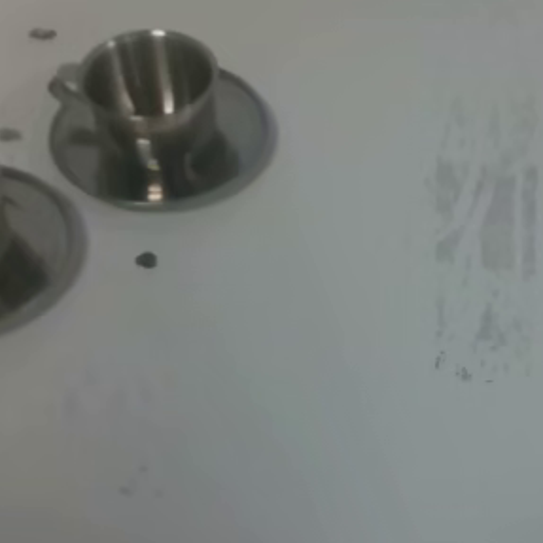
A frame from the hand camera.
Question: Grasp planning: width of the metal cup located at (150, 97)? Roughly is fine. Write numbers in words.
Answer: Six centimetres.

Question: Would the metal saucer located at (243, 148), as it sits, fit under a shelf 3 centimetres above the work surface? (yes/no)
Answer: Yes.

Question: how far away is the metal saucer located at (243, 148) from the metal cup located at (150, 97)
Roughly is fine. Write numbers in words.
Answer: Four centimetres.

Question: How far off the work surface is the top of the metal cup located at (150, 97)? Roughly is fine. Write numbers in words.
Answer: Five centimetres.

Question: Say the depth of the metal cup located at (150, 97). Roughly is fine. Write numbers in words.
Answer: Forty-nine centimetres.

